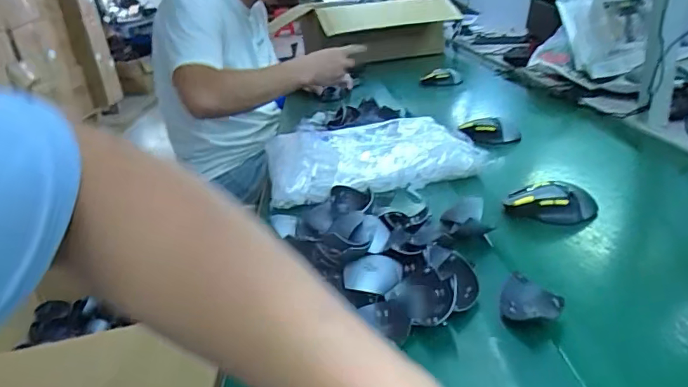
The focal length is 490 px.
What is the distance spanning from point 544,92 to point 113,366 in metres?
1.135

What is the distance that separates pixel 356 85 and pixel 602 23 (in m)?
0.649

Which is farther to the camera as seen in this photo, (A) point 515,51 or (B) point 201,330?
(A) point 515,51

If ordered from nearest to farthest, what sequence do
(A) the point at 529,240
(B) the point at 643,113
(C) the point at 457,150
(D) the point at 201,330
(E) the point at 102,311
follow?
1. (D) the point at 201,330
2. (A) the point at 529,240
3. (C) the point at 457,150
4. (B) the point at 643,113
5. (E) the point at 102,311

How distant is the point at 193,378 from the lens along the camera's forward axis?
0.692 meters

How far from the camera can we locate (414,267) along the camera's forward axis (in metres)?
0.560

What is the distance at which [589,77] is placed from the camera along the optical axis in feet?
3.733

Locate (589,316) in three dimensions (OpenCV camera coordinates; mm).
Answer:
(525, 262, 1049)

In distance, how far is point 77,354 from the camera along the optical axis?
687mm

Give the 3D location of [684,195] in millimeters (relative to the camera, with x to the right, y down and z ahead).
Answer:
(592, 4, 854)

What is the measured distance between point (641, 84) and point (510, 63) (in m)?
0.511

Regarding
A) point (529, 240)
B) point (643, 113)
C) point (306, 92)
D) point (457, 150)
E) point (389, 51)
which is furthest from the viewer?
point (389, 51)

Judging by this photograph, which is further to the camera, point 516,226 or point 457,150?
point 457,150

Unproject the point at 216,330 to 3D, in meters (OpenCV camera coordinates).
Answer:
(-0.064, 0.069, 0.247)

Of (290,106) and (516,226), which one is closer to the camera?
(516,226)

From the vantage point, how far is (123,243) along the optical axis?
0.251m

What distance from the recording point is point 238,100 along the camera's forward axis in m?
1.102

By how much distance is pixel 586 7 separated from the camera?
1194 mm

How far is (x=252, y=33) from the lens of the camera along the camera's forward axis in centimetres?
140.7

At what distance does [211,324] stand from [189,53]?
1.051 m

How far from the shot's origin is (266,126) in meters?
1.375

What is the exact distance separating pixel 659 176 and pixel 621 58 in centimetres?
40.6

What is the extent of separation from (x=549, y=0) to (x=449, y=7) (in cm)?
48.0
